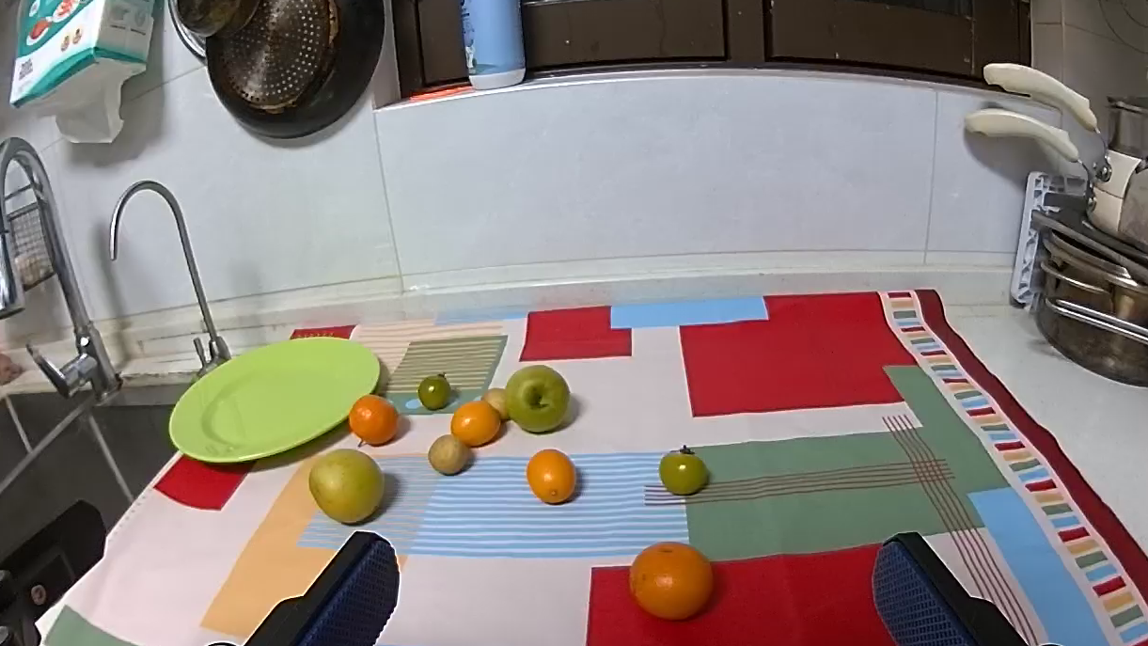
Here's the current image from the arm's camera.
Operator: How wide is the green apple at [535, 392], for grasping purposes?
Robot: 1.8in
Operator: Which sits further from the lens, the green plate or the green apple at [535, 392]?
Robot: The green plate
